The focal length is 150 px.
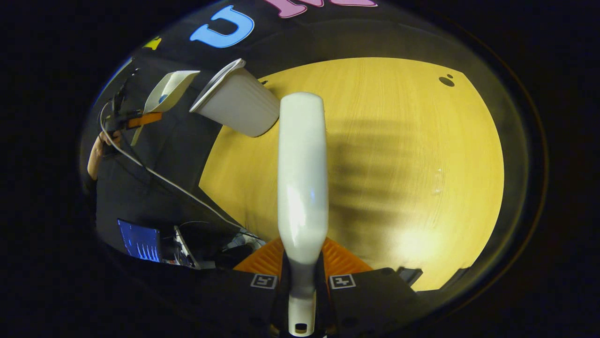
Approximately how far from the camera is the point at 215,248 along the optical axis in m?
1.174

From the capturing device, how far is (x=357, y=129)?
321 millimetres

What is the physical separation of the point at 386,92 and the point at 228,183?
679 mm

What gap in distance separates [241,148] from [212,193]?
1.040 ft

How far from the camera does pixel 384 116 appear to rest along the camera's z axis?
0.292 meters

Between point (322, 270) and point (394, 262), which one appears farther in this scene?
point (394, 262)

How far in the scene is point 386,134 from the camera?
283mm

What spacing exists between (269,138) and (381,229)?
45.5 cm

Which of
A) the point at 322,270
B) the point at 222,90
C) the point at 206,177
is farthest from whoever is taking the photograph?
the point at 206,177

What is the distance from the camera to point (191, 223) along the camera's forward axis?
97.1cm

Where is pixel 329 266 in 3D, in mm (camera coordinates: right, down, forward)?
(20, 74, 84)

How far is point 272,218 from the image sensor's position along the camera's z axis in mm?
395

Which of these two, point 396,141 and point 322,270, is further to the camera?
point 396,141

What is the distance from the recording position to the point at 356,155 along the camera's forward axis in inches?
12.22

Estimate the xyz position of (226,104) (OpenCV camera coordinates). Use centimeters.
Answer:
(-20.9, -21.6, 34.6)

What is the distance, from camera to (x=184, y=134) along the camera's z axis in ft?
2.502

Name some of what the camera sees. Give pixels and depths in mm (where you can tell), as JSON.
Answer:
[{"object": "white broom", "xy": [302, 178], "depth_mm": 93}, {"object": "bin", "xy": [238, 111], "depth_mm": 385}, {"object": "trailing cable", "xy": [178, 187]}, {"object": "wooden table", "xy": [398, 154], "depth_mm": 261}, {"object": "dustpan", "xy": [168, 88]}, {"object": "lit screen", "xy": [138, 244]}]
